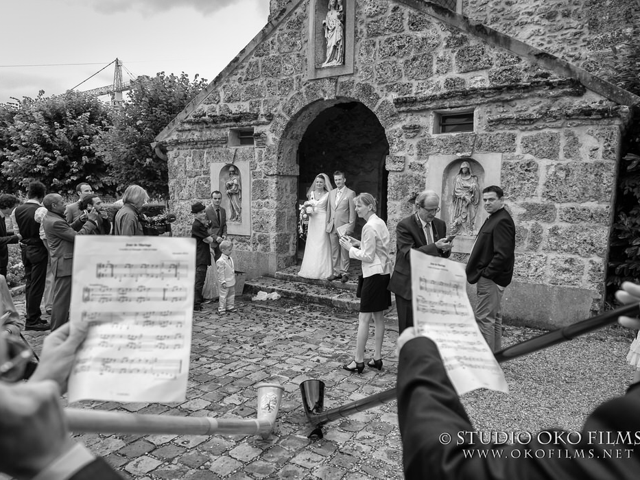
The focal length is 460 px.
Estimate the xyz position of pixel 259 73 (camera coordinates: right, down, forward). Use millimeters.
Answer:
(-1073, -2946, 8075)

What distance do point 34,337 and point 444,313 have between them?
6.00 m

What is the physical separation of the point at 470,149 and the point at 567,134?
3.83 ft

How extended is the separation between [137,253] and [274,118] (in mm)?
7027

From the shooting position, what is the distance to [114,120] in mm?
12855

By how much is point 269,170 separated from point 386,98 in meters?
2.42

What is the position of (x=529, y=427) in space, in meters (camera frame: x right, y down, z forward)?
(1.60, 1.44, 3.55)

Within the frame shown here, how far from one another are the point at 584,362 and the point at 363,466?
10.3ft

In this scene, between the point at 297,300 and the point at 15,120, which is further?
the point at 15,120

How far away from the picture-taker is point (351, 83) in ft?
23.7

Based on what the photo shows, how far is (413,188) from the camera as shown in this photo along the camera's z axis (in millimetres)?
6851

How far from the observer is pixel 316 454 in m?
3.16

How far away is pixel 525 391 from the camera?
4203 millimetres

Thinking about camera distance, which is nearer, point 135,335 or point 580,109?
point 135,335

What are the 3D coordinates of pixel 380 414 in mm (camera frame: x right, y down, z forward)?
(492, 1428, 3758)

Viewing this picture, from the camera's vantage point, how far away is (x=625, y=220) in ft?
20.0

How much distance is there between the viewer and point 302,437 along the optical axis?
339 centimetres

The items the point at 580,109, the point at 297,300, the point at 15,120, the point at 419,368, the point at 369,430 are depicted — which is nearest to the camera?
the point at 419,368

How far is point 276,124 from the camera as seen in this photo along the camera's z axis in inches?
315

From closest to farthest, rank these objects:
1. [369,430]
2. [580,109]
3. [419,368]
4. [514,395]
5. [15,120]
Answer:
1. [419,368]
2. [369,430]
3. [514,395]
4. [580,109]
5. [15,120]

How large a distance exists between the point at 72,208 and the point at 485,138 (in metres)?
6.17

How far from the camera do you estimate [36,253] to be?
6105 mm

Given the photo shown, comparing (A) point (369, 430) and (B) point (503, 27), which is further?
(B) point (503, 27)
